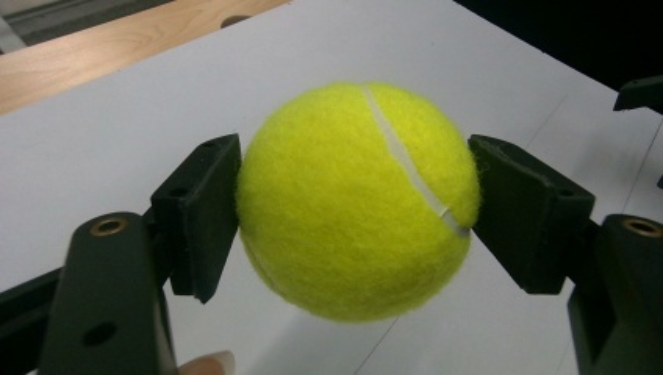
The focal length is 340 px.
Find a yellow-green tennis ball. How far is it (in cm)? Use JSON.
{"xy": [360, 155], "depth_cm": 8.1}
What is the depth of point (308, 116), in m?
0.09
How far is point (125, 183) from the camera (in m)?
0.23
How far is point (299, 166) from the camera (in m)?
0.08
